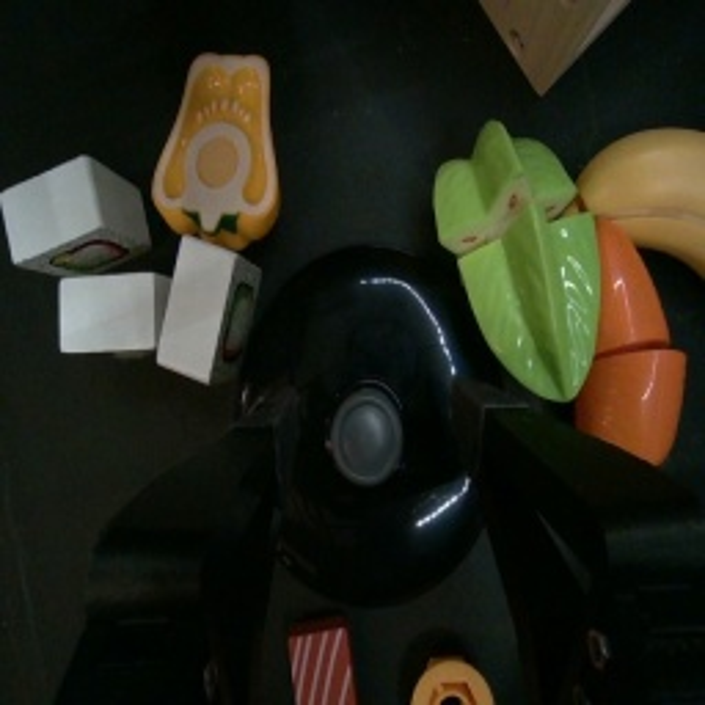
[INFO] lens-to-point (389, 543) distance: 18.4 centimetres.
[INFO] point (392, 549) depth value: 18.5 centimetres.
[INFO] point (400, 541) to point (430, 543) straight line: 1.3 centimetres.
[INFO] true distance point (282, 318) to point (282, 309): 0.3 centimetres.
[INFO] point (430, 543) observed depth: 18.4 centimetres.
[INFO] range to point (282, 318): 19.4 centimetres.
